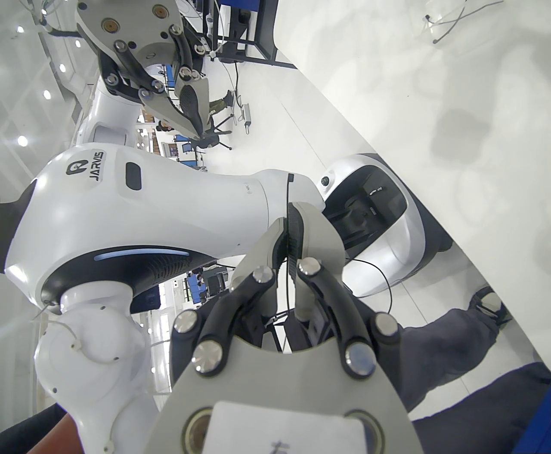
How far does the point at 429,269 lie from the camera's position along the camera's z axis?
86.3 centimetres

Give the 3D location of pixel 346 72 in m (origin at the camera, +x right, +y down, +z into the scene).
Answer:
(0.136, -0.285, 0.393)

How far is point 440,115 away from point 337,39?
0.913ft

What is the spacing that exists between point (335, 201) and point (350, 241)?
0.21 meters

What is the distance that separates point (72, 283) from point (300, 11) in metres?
0.74

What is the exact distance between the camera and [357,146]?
125.8cm

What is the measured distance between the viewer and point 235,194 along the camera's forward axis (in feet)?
1.51

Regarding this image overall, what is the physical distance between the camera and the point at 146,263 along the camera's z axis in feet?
1.09

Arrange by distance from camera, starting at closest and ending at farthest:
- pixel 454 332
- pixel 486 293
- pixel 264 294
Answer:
1. pixel 264 294
2. pixel 454 332
3. pixel 486 293

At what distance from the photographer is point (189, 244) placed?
379mm

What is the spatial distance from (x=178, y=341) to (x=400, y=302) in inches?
47.82

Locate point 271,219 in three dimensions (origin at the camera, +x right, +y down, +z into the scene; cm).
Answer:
(-1.2, 0.6, 49.5)

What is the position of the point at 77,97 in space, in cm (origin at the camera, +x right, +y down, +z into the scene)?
(-416.1, -248.9, 389.3)

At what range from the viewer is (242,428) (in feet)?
0.14

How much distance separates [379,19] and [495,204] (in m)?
0.33

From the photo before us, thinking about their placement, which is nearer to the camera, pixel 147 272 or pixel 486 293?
pixel 147 272

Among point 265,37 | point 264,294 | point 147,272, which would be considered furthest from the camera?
point 265,37

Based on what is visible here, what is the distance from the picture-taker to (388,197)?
32.18 inches

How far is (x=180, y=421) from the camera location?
46 mm

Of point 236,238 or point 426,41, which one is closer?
point 426,41

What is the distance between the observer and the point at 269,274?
84mm

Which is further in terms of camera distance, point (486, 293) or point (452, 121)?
point (486, 293)

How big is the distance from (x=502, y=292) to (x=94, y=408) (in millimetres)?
491
